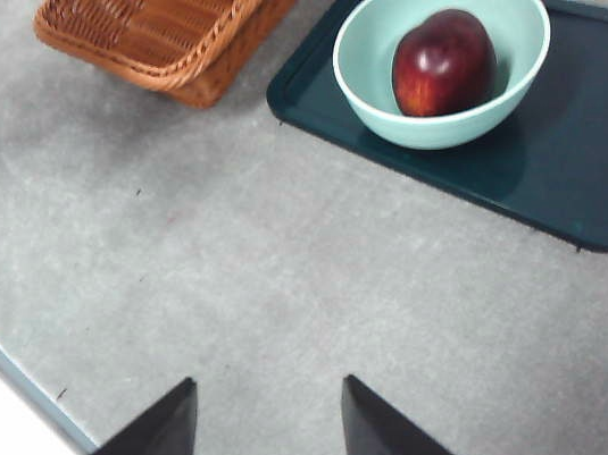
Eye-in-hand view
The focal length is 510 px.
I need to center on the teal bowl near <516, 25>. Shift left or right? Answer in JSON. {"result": "right"}
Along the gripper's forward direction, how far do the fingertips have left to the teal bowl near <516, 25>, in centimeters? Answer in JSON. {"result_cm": 23.8}
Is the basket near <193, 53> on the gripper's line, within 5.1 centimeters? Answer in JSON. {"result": false}
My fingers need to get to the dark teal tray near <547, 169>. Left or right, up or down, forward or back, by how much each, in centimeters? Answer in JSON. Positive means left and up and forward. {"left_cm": -16.7, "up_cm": 1.7, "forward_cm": 20.4}
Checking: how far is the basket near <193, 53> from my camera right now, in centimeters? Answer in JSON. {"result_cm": 35.3}
